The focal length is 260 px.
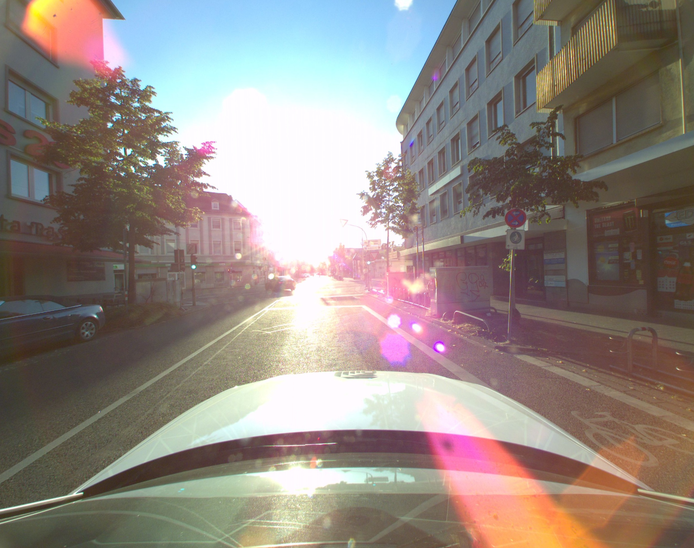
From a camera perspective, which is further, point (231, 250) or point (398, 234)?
point (231, 250)

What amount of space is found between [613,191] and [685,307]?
358 cm

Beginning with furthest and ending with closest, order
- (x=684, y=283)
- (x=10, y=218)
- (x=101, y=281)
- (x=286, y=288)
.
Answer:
1. (x=286, y=288)
2. (x=101, y=281)
3. (x=10, y=218)
4. (x=684, y=283)

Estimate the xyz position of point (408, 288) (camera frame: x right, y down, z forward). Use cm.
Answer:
(277, 75, 1273)

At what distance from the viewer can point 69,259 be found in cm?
943

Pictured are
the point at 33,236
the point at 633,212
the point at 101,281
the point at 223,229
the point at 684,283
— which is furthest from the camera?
the point at 223,229

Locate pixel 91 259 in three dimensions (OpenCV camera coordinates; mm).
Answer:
(-10399, -508, 10368)

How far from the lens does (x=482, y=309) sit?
9069mm

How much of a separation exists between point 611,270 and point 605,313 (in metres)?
1.41

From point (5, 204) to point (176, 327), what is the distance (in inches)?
304

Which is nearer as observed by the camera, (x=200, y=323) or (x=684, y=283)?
(x=684, y=283)

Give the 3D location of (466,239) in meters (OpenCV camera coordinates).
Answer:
(5.66, -1.59, 12.85)

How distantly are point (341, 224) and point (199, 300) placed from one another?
12385 millimetres

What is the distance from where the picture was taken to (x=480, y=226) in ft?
46.4

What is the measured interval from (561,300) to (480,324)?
17.5 ft

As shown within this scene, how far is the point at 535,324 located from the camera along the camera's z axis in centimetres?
673

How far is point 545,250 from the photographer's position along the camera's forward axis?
1018cm

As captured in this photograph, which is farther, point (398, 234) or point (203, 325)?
point (398, 234)

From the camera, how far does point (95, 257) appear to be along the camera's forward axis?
10669mm

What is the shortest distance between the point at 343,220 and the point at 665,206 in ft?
57.8

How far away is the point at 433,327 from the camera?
7.26 metres

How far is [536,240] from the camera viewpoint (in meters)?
13.6

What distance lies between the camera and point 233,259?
40204 millimetres
